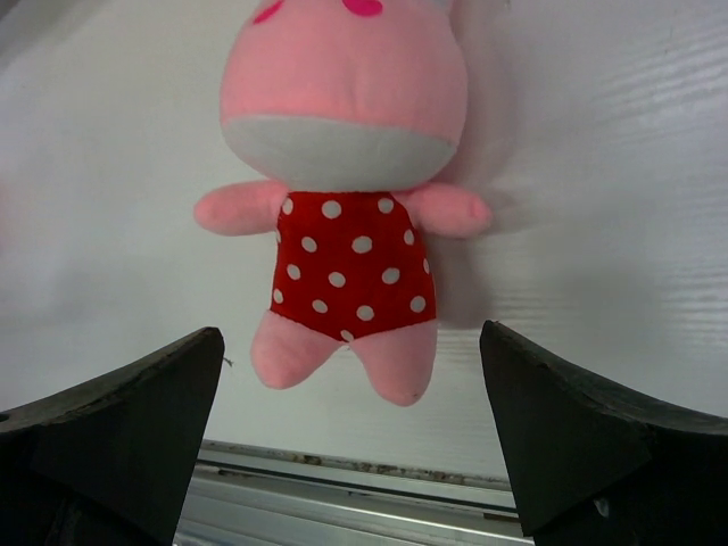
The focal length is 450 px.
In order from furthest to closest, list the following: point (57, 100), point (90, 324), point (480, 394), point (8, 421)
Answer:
point (90, 324)
point (57, 100)
point (480, 394)
point (8, 421)

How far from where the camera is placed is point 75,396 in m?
0.09

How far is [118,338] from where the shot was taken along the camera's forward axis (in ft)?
1.36

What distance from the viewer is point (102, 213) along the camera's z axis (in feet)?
1.27

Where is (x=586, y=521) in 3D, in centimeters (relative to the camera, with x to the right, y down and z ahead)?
(4.0, 4.4, 8.0)

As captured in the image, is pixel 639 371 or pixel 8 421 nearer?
pixel 8 421

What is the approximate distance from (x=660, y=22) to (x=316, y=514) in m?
0.35

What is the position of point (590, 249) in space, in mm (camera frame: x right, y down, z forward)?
(101, -12, 201)

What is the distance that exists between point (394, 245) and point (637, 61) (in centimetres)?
12.3

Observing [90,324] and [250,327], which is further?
[90,324]

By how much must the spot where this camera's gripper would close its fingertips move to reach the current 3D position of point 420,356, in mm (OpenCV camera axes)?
(29, 16, 46)

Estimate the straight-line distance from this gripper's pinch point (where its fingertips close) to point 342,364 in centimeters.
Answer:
14.3

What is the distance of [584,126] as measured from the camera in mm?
193

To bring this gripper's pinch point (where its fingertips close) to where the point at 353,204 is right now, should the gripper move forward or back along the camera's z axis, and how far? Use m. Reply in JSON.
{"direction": "forward", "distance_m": 0.034}

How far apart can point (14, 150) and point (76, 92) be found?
133 mm

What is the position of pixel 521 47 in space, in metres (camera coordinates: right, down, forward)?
(0.070, -0.102, 0.199)

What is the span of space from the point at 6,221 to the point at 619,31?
0.58 metres

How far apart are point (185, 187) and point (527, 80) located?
0.24 meters

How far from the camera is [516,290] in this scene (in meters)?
0.22

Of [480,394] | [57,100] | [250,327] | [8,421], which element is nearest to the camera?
[8,421]

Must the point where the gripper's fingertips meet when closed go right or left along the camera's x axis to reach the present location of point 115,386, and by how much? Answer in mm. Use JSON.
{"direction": "left", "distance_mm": 47}

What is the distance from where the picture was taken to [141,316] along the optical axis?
39.0 centimetres

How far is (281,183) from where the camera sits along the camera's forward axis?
0.670 feet

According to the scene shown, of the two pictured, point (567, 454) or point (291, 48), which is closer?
point (567, 454)

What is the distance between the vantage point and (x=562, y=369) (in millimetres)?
100

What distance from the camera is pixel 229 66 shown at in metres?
0.18

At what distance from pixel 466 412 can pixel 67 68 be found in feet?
1.35
